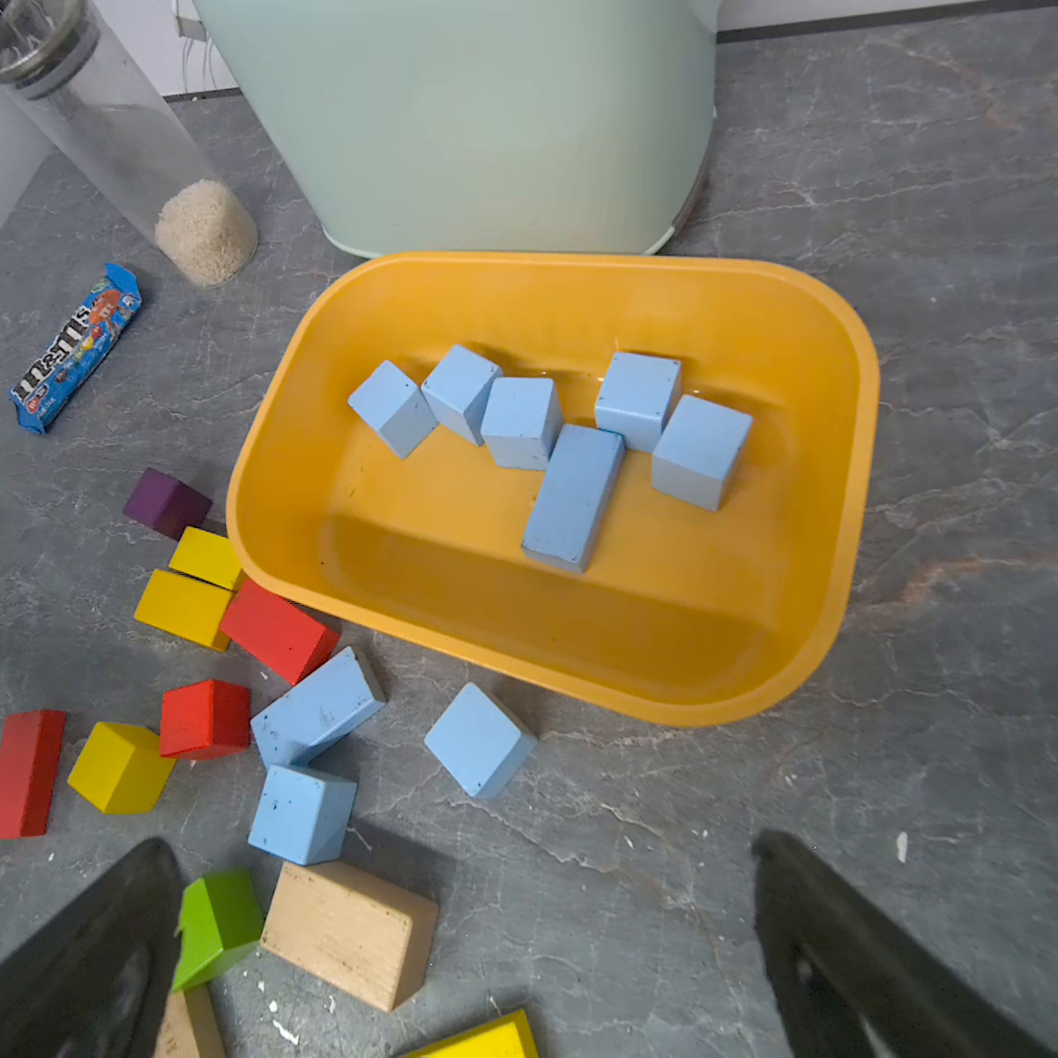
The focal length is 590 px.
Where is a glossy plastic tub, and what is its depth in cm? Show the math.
Location: (553, 293)
Endpoints: (283, 355), (860, 541)
Apparent size = √((860 − 283)² + (541 − 355)²) = 606 px
Real size ≈ 24.8 cm
Distance = focal length × real size ÷ apparent size = 590 × 24.8 ÷ 606 = 24.1 cm
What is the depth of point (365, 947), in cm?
21.8
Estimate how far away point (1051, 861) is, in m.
0.189
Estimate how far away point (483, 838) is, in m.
0.245
